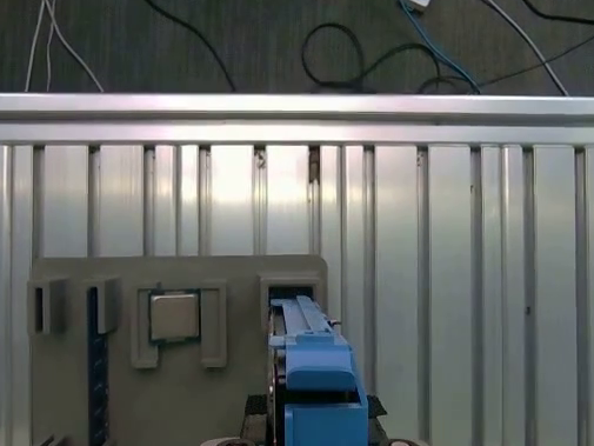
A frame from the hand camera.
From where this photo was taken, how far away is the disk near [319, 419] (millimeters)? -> 120mm.
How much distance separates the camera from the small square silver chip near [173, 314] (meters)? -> 0.318m.
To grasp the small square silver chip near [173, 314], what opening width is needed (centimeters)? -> 3.2cm.
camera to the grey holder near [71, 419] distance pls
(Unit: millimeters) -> 323mm.
